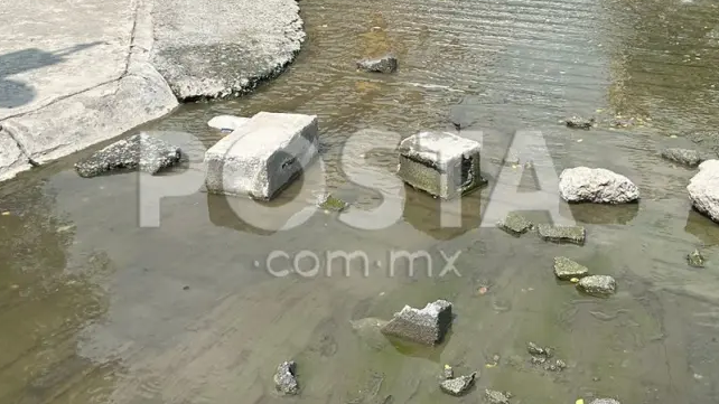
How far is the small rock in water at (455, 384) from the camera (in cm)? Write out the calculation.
Endpoints: (439, 387), (476, 379)
True size ~ 12.6 cm
Size in pixels = sqrt((476 - 439)**2 + (387 - 379)**2) = 38 px
Focal length ~ 870 px
Depth = focal length * true size / size in pixels = 870 * 12.6 / 38 = 288.5 cm
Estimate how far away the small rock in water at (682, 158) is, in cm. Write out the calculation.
Endpoints: (659, 152), (704, 160)
True size ~ 22.1 cm
Size in pixels = sqrt((704 - 659)**2 + (160 - 152)**2) = 46 px
Depth = focal length * true size / size in pixels = 870 * 22.1 / 46 = 418.0 cm
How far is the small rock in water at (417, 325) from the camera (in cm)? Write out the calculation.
Endpoints: (382, 326), (450, 326)
True size ~ 24.5 cm
Size in pixels = 450 - 382 = 68 px
Depth = focal length * true size / size in pixels = 870 * 24.5 / 68 = 313.5 cm
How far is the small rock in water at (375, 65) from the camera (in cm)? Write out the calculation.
Endpoints: (357, 66), (398, 63)
True size ~ 25.6 cm
Size in pixels = sqrt((398 - 357)**2 + (66 - 63)**2) = 41 px
Depth = focal length * true size / size in pixels = 870 * 25.6 / 41 = 543.2 cm
